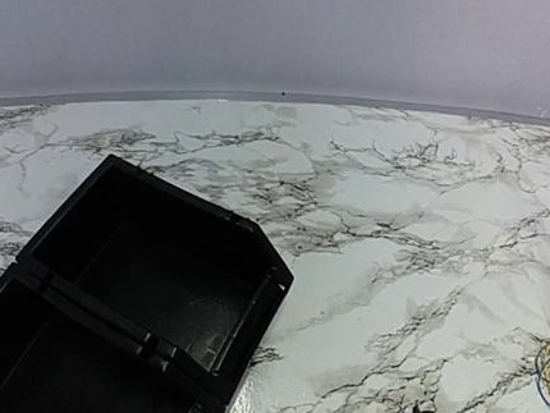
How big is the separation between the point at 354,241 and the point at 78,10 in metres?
0.40

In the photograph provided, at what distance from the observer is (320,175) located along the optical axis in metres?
0.47

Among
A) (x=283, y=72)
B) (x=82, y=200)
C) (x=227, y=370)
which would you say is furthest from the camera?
(x=283, y=72)

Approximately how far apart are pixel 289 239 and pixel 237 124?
0.542 feet

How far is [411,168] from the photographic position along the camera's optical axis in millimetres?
496

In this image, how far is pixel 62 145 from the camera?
44.8 cm

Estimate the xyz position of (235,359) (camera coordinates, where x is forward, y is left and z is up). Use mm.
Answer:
(299, 29, -111)

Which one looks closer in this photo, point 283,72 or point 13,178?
point 13,178

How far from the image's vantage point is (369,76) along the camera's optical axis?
560mm

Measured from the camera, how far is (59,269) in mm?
321

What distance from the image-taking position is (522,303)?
398mm

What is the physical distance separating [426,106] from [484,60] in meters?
0.11

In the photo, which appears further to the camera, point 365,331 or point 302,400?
point 365,331

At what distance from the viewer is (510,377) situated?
0.35 meters

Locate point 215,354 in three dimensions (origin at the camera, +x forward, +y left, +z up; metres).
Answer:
(0.332, 0.049, -0.119)

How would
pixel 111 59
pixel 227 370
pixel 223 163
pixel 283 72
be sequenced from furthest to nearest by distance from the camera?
pixel 283 72 > pixel 111 59 > pixel 223 163 > pixel 227 370

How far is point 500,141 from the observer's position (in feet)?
1.84

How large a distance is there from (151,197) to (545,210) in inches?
18.82

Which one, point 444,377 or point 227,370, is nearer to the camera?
point 227,370

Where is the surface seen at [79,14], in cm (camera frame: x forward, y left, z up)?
(43.6, 22.9, 22.2)

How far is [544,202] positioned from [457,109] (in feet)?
0.62

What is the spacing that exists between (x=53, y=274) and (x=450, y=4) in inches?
20.53

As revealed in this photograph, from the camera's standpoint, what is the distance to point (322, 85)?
566 millimetres
